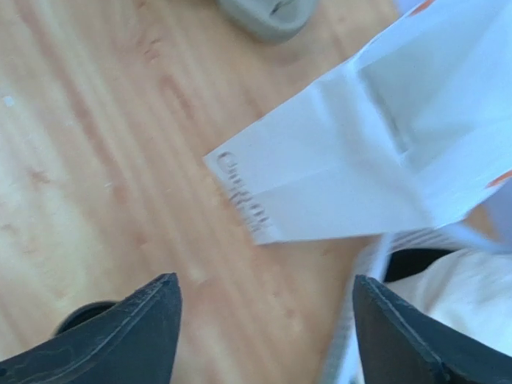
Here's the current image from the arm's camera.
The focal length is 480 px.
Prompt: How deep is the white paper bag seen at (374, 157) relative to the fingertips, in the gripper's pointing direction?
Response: 13.5cm

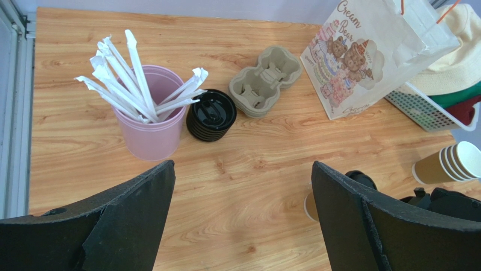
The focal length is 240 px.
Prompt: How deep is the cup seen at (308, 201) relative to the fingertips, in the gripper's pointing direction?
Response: 14.5cm

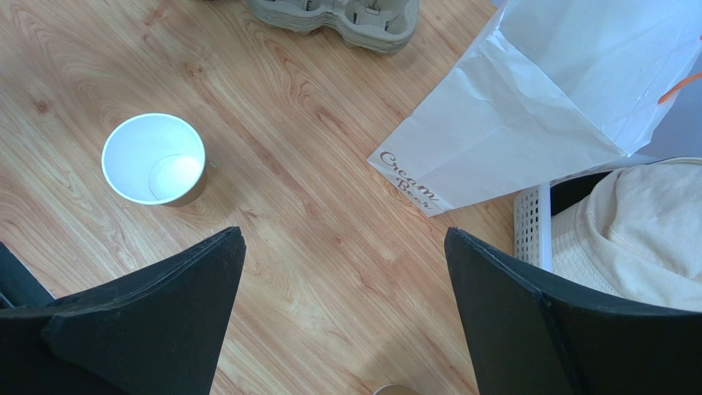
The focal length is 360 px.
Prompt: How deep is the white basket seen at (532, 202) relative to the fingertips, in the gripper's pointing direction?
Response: 18.2cm

